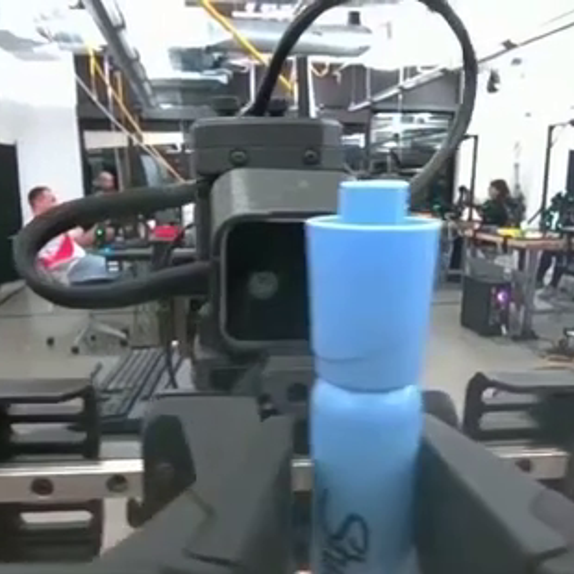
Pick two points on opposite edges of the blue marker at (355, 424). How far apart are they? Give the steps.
Actual size ≈ 1.7 cm
Edges: (311, 424), (421, 424)
Size in the image = 421 − 311 = 110 px
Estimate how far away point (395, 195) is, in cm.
8.1
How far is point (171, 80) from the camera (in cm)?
536.5
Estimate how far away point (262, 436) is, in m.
0.094
